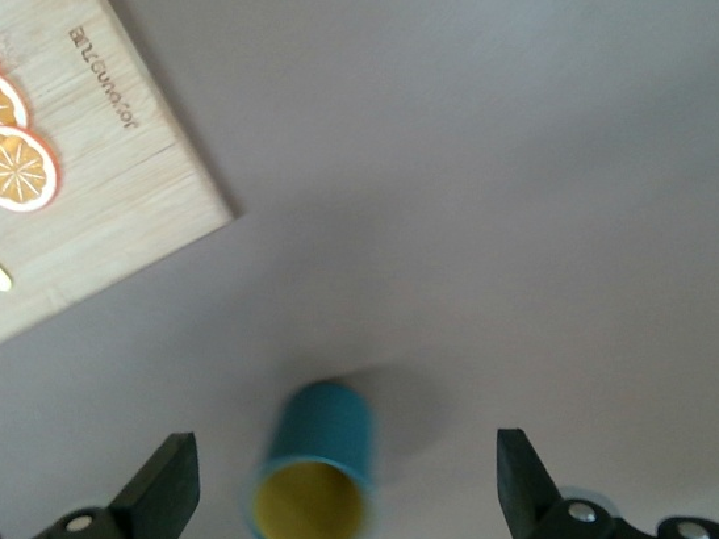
### Could you estimate how far the spot at (255, 235) is from the camera? Round it. Tell me briefly.
Maybe 0.37m.

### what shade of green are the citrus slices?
they're orange, not green

### What's the camera's distance to the cup located at (314, 484)? Round it. Tell me briefly.
0.38m.

### Not the pixel distance, the real one: how far is the cup located at (314, 484) from the spot at (105, 232)? Round it. Tell me briefly.
Roughly 0.24m.

### distance from camera to the spot at (105, 232)? Round it. Tell me briefly.
Depth: 0.36m.

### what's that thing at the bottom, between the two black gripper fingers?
a blue cup, yellow inside

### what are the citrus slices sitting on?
a light wooden board

